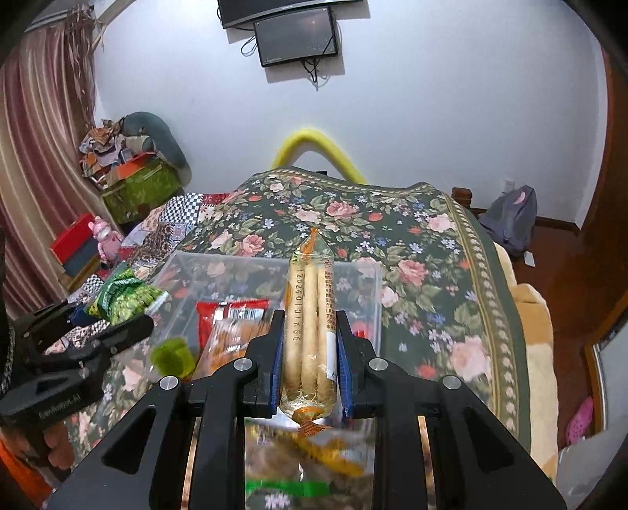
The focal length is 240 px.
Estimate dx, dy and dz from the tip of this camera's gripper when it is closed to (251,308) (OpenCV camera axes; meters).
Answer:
(-0.065, 0.019, 0.142)

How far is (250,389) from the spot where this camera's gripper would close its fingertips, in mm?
63

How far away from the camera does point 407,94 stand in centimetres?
93.1

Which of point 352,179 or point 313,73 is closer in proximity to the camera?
point 313,73

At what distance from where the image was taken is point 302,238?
40.2 cm

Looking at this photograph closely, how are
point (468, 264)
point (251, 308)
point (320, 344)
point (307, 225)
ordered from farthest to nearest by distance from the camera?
point (307, 225) → point (468, 264) → point (251, 308) → point (320, 344)

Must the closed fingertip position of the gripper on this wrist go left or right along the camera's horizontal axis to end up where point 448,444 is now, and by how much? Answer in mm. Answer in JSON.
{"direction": "right", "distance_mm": 38}

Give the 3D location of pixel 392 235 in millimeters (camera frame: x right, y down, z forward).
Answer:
(153, -45, 416)

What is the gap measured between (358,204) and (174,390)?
0.505m

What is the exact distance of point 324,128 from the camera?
1170 millimetres

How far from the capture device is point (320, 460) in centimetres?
12.0

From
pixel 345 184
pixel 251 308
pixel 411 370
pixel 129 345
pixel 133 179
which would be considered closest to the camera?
pixel 129 345

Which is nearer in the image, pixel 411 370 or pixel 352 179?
pixel 411 370

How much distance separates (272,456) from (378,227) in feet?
1.323

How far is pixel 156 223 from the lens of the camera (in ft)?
3.024

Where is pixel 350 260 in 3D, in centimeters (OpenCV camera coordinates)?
(6.8, 0.0, 37.5)

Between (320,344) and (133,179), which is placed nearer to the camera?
(320,344)

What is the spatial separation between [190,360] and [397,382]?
0.229m

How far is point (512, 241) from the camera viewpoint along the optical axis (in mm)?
873

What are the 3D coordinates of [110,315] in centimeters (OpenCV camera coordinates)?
(-14.1, 3.9, 12.8)

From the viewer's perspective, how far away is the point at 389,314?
0.911ft

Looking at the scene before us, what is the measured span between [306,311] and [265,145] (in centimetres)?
140.4

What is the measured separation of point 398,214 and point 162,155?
1.548 m

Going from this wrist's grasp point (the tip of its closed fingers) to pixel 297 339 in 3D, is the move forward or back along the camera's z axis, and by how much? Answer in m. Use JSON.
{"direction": "back", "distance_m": 0.031}

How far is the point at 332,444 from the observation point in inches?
5.20

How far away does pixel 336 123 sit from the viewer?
1.138 metres

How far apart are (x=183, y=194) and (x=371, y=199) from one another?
5.278 feet
